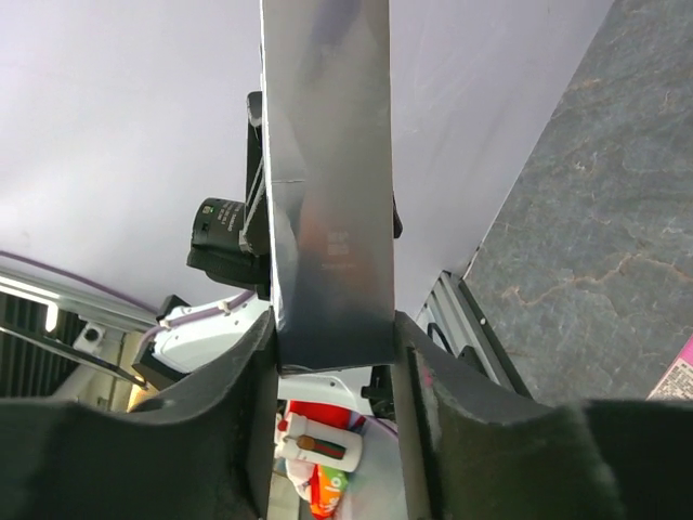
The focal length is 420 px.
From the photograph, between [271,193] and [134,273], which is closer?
[271,193]

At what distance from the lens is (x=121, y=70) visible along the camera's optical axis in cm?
63.6

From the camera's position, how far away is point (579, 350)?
1.317ft

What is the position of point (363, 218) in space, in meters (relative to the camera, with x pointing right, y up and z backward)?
(0.005, 0.012, -0.124)

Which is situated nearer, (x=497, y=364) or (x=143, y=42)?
(x=497, y=364)

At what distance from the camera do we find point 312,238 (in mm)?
122

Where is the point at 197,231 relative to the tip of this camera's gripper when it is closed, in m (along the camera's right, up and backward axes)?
(-0.103, 0.042, -0.154)

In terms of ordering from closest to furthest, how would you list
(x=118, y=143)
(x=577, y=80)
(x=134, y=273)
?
(x=577, y=80)
(x=118, y=143)
(x=134, y=273)

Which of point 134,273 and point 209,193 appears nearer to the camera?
point 209,193

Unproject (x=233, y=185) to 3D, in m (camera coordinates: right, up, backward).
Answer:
(-0.186, 0.126, -0.709)

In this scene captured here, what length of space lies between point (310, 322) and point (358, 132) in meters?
0.057

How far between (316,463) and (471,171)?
2.077 ft

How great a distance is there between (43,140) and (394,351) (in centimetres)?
78.2

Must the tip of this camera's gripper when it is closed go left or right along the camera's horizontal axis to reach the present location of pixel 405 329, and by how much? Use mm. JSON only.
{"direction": "right", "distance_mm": 19}

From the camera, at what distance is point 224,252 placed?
304mm

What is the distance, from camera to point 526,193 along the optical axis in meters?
0.592

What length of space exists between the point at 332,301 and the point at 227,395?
53mm

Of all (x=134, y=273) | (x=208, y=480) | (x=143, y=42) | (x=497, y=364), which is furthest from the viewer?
(x=134, y=273)

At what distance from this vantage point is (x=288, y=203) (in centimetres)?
12.0

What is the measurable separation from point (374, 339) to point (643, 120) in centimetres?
44.4

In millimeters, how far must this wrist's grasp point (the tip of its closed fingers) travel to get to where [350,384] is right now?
340

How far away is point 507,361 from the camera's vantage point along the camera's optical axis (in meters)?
0.505

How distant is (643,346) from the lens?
13.29 inches

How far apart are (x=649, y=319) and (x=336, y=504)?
770 millimetres

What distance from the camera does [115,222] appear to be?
740 mm

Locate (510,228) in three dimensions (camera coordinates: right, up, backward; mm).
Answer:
(237, 47, -603)

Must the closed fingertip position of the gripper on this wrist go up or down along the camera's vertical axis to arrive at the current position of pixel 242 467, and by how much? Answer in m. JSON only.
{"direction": "down", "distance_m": 0.017}
